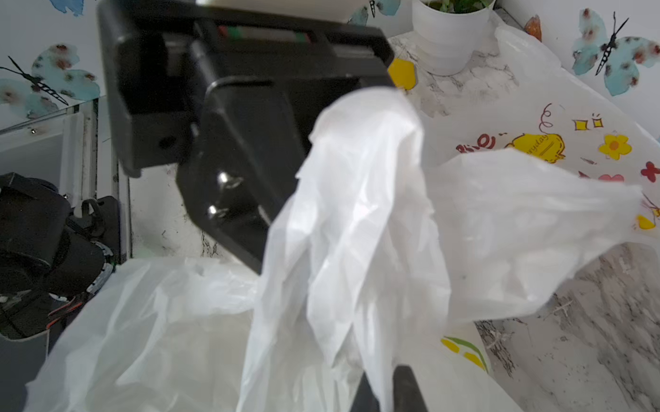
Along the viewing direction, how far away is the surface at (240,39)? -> 9.6 centimeters
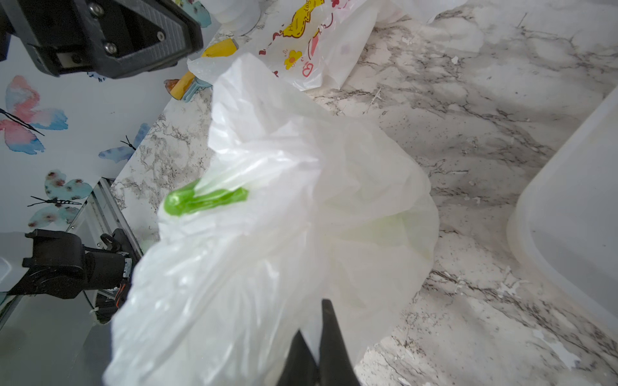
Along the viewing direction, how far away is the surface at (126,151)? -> 61.4 centimeters
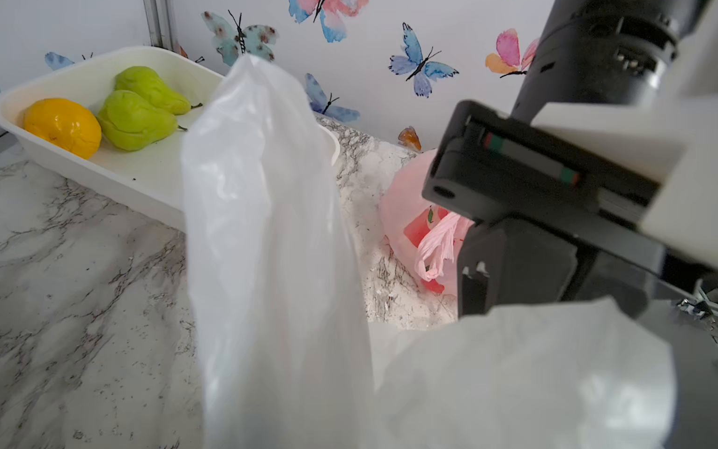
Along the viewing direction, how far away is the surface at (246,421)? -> 7.2 centimeters
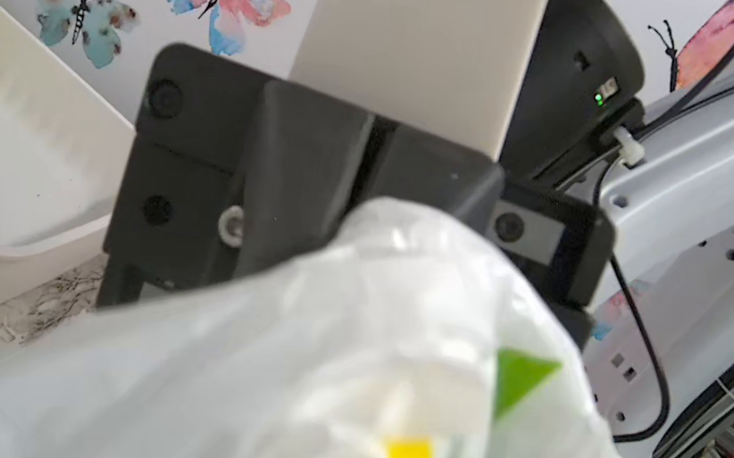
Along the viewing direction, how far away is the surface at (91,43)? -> 71.9 centimeters
